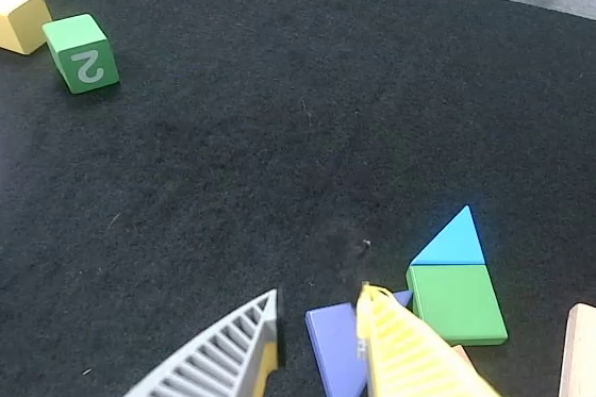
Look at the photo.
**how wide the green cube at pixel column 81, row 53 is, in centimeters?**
Around 3.1 centimeters

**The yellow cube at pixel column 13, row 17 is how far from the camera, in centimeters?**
Around 26.7 centimeters

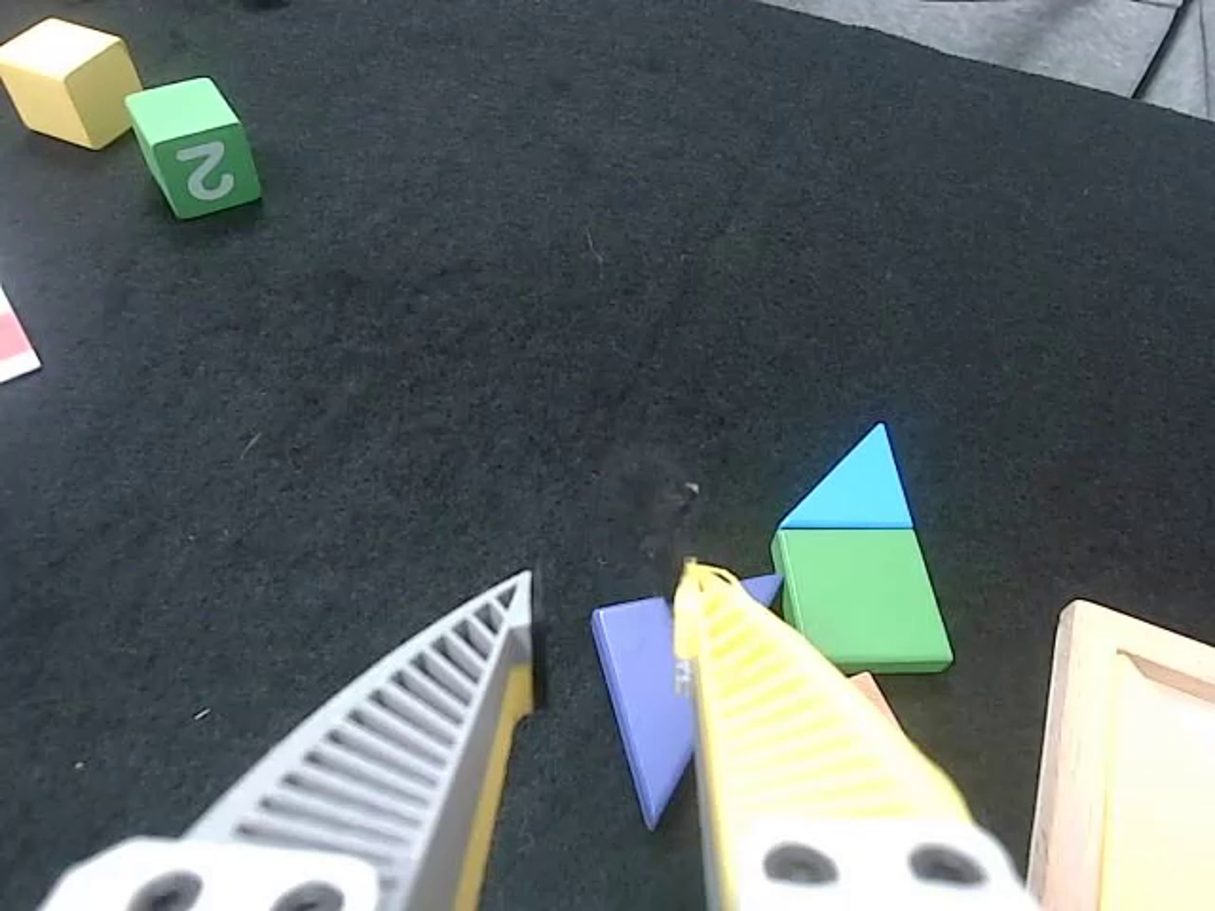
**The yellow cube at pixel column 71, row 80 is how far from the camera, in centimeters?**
Around 26.6 centimeters

